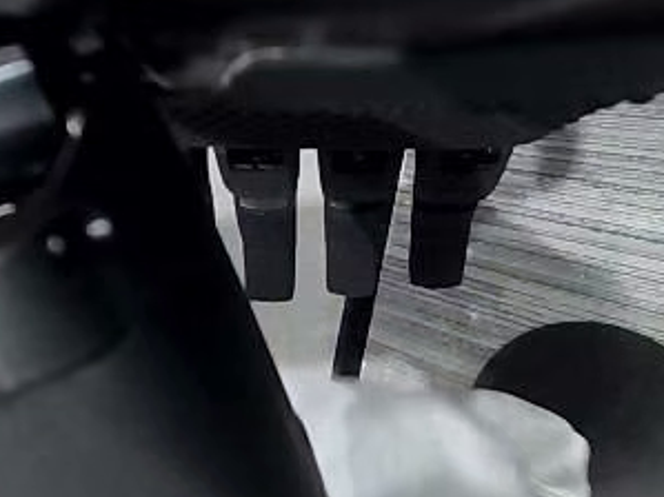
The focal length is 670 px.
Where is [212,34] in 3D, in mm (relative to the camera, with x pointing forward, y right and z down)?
(59, -11, -19)

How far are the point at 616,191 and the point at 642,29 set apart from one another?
2.234 ft

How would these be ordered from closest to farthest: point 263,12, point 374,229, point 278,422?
point 263,12 < point 278,422 < point 374,229

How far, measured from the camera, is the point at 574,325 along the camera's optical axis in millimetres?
717

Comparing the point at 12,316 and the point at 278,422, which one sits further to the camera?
the point at 278,422

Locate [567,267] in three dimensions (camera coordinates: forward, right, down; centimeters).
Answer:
(72.1, 24.4, 2.1)

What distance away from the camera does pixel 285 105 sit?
7.0 cm

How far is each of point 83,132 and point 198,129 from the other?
27 mm

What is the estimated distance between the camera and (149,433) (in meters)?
0.067

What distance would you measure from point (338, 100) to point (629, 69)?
0.028 meters

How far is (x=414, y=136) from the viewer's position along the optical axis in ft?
0.315

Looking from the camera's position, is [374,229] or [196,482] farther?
[374,229]

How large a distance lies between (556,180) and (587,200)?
0.037m

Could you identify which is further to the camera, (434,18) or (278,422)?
(278,422)

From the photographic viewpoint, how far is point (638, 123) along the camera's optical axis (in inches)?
26.76

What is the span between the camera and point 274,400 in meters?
0.079

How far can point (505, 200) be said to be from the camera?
75.1 centimetres

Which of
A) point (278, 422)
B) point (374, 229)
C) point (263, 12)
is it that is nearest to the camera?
point (263, 12)

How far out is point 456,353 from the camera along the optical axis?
0.784 meters

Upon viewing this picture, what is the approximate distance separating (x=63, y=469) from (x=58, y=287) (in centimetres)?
2.0

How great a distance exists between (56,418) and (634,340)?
2.331 feet

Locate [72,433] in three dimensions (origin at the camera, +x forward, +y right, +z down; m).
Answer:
(0.064, -0.026, 0.019)

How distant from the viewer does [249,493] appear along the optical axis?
0.246 ft
